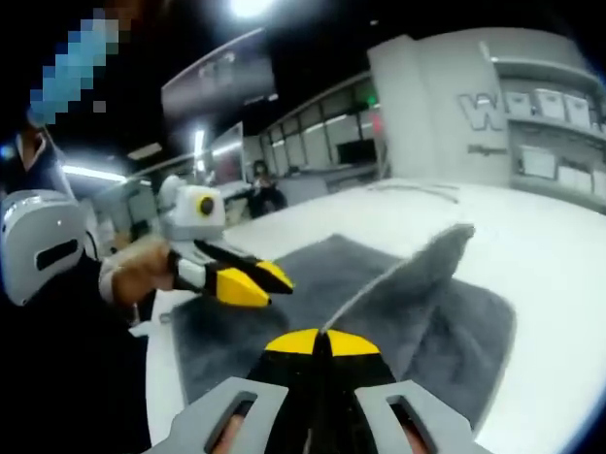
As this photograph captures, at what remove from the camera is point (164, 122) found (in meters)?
0.768

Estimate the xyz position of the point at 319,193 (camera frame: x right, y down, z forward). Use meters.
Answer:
(0.199, -0.395, 2.406)

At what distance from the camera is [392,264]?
0.273 meters

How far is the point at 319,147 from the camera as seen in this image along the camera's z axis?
4663 millimetres

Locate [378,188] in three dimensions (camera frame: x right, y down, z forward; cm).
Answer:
(33.8, -17.6, 87.8)

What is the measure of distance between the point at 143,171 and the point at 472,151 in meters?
6.190

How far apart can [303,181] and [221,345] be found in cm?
247.6

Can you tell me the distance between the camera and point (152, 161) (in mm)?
3814

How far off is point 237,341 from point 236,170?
66.7 centimetres

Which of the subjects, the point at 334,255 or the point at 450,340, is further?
the point at 334,255

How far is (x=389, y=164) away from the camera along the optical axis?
256.7 centimetres

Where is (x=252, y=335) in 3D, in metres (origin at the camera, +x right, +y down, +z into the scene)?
(-0.056, 0.117, 0.197)

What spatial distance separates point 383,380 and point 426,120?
2.786 meters

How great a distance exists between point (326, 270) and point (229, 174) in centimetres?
66.0

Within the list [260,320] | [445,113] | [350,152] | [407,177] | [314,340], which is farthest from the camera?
[350,152]

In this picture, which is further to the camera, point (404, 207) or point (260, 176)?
point (260, 176)

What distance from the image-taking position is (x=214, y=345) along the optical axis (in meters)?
0.185

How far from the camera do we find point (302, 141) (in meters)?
5.048

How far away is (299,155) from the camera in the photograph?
17.438ft

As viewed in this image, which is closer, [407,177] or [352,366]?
[352,366]

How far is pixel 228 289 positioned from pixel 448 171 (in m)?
2.721

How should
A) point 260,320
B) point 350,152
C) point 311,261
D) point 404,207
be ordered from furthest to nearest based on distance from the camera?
point 350,152 → point 404,207 → point 311,261 → point 260,320

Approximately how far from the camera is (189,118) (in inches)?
28.41
